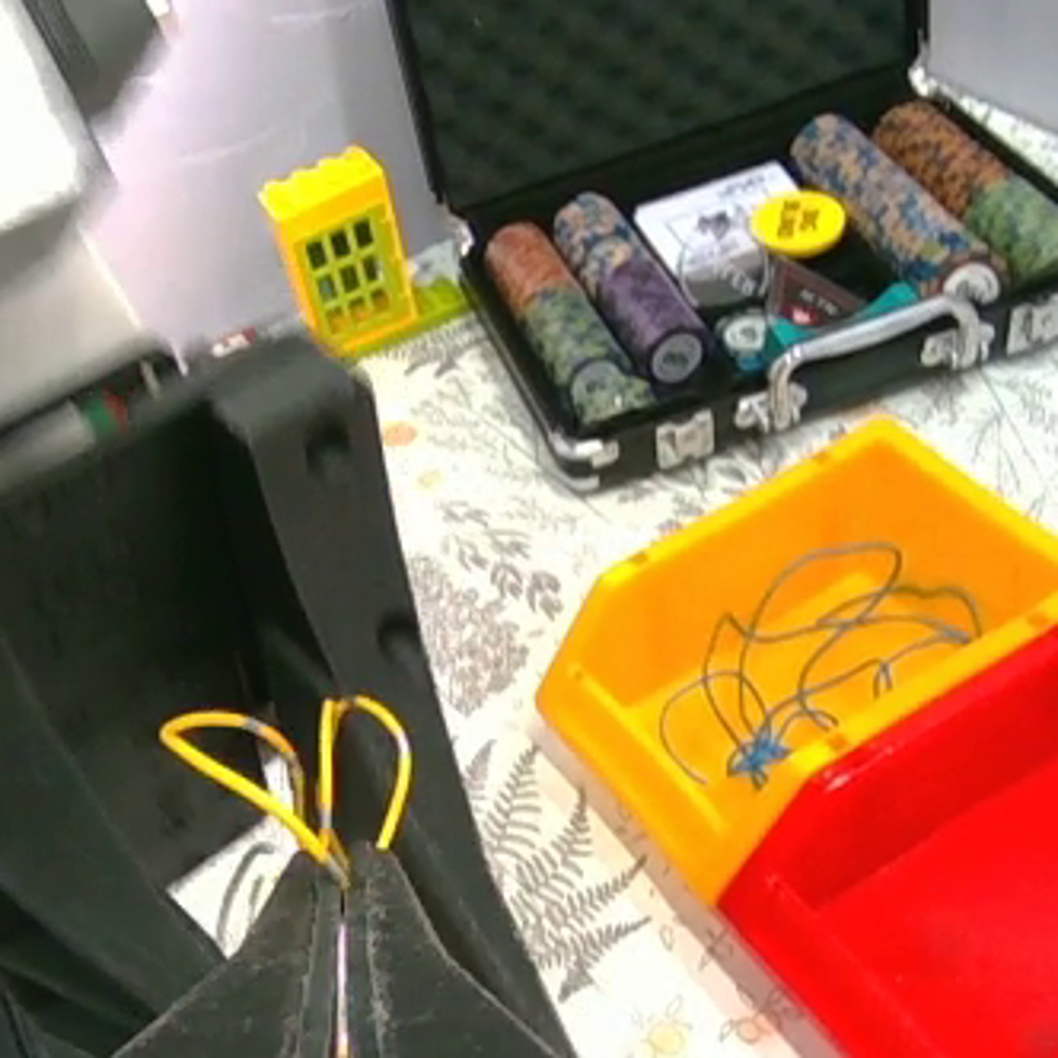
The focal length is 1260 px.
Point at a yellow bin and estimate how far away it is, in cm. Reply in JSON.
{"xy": [734, 654], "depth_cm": 54.3}
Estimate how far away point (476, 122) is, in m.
0.713
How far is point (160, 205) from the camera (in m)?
0.774
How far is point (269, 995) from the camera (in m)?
0.096
